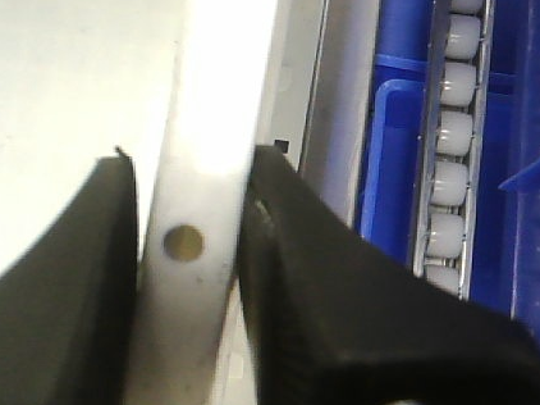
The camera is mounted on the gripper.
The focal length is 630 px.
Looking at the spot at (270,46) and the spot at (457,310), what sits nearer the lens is the spot at (457,310).
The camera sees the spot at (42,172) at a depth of 30.7 cm.
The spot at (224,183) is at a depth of 10.9 cm.
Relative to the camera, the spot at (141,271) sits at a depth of 10.7 cm.
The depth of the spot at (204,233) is 10.9 cm.
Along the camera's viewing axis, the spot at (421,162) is 40.9 cm out.
